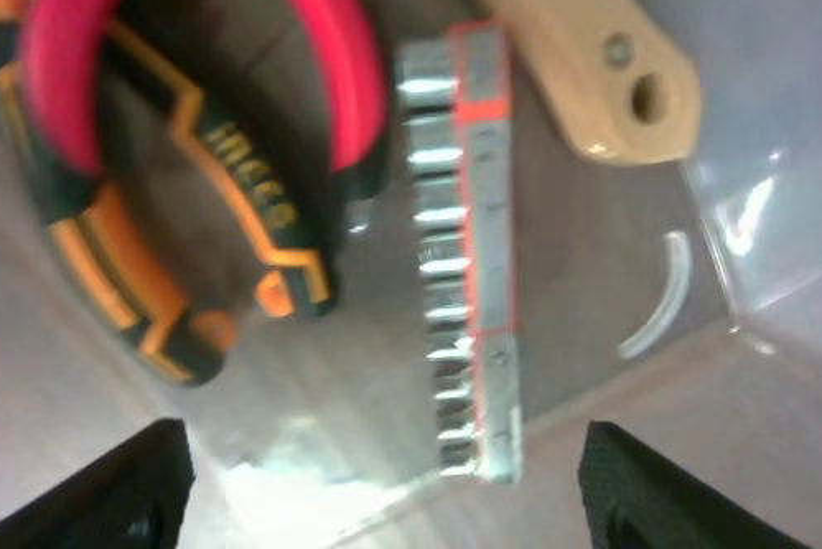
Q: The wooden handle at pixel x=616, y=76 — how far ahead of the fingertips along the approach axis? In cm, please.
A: About 5.0 cm
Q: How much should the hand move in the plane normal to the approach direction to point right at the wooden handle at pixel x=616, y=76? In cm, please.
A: Right: 5.2 cm, up: 5.7 cm
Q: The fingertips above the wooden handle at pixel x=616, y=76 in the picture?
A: No
